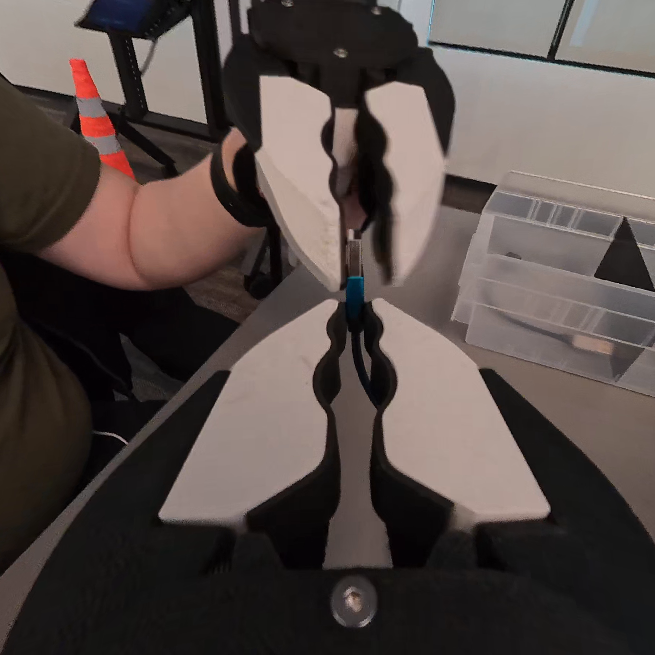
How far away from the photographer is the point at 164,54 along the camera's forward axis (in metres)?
2.748

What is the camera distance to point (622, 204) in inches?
15.75

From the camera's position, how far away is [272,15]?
0.169m

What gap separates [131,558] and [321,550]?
192 mm

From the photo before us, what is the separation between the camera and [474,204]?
2411mm

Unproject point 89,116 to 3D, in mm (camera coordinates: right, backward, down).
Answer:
(-832, -1485, -755)

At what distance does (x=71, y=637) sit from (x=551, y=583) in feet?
0.210

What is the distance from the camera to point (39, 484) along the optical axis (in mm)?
318

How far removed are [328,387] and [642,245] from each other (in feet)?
1.584

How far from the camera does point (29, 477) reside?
1.023ft

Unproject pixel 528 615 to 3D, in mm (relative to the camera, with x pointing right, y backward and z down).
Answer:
(25, -47, 35)

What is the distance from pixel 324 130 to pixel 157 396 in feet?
3.505

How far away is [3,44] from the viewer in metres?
3.282

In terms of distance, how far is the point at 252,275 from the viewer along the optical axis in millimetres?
1582

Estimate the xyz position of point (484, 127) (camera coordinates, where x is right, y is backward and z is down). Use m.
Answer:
(1.007, -2.381, -1.261)

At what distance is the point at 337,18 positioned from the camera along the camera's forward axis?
17.2 centimetres
